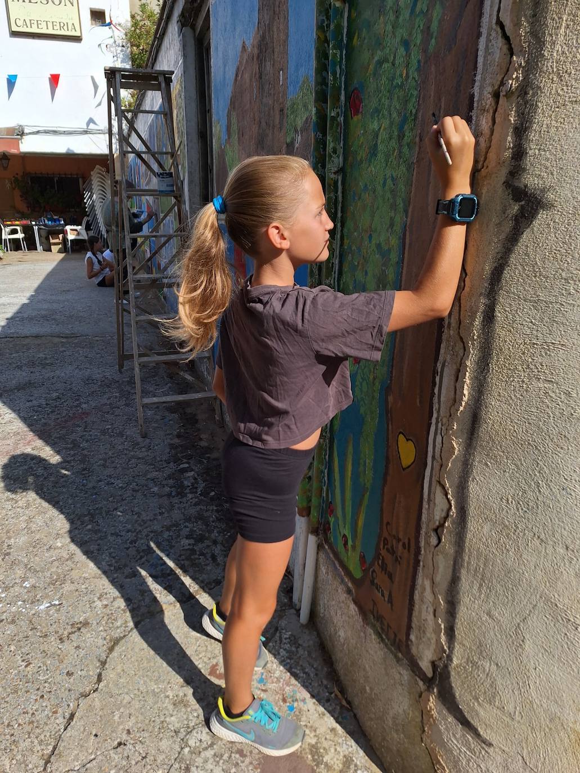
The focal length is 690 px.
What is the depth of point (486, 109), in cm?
106.1
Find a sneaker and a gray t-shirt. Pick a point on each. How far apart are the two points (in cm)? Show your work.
Sneaker: pixel (258, 728), depth ≈ 149.6 cm
Gray t-shirt: pixel (295, 357), depth ≈ 122.1 cm
Difference across the image ≈ 80.2 cm
Depth difference = 149.6 − 122.1 = 27.5 cm
Total distance = √(difference across the image² + depth difference²) = √(80.2² + 27.5²) = 84.8 cm
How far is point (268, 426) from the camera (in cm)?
133.7
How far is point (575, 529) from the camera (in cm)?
100.2
